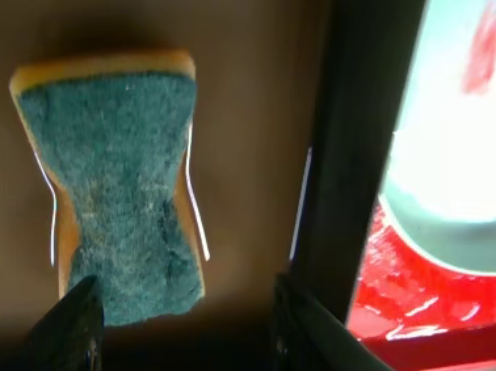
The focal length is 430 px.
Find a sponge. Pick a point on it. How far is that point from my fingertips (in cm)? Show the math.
Where the fingertips would meet: pixel (188, 296), depth ≈ 9.5 cm
Sponge: pixel (113, 182), depth ≈ 13.3 cm
Ahead = object depth - fingertip depth = 13.3 - 9.5 = 3.8 cm
Right of the fingertips ≈ -2.4 cm
Down from the fingertips ≈ -2.2 cm
Total distance = sqrt(ahead^2 + right^2 + down^2) = sqrt(3.8^2 + (-2.4)^2 + (-2.2)^2) = 5.0 cm
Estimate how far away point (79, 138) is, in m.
0.125
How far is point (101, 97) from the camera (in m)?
0.122
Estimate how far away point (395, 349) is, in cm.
22.7
